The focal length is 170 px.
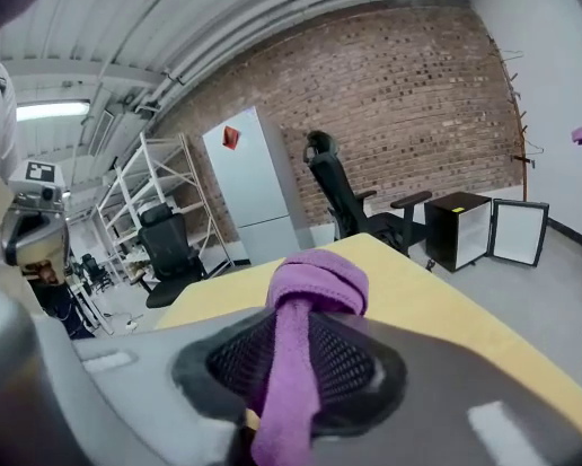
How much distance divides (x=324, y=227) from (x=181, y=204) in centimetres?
213.7

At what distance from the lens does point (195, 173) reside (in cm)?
195.8

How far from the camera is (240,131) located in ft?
3.50

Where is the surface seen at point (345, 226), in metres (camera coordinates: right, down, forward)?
(0.321, -0.039, 0.970)

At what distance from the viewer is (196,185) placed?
1.98 metres

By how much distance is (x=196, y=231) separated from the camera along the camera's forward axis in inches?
95.97

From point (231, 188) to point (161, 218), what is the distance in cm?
81.7

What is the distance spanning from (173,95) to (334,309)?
2615 mm

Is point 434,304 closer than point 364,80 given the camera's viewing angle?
Yes

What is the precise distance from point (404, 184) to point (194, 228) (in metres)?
2.79

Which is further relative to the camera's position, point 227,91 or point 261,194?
point 227,91

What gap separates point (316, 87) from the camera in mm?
1268

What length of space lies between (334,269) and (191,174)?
239.5 centimetres

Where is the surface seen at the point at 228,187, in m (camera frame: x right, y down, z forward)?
(-0.494, -0.355, 1.270)

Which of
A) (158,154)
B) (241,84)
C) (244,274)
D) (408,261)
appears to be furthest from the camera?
(158,154)

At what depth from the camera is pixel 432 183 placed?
1.29 metres

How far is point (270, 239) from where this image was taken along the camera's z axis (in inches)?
53.53

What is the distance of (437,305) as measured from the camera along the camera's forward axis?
183mm

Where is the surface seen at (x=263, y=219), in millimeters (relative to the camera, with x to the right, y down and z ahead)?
(-214, -105, 1304)

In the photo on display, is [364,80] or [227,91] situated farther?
[227,91]

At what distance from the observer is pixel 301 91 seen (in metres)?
1.32

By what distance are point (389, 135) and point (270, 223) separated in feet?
4.32

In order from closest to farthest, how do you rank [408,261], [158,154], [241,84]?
1. [408,261]
2. [241,84]
3. [158,154]
